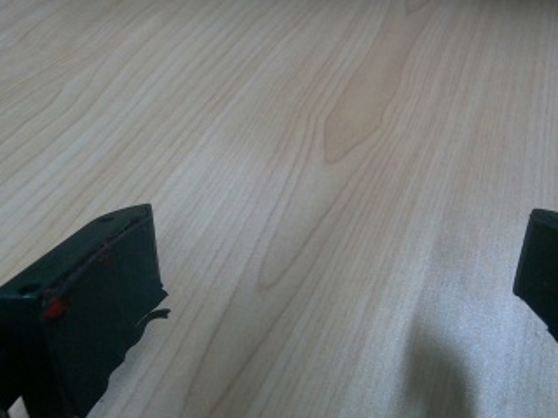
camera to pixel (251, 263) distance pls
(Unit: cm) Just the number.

12.7

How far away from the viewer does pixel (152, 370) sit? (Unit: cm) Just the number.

10.9

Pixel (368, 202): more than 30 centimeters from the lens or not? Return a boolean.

false

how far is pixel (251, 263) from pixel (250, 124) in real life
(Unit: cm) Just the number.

6.7

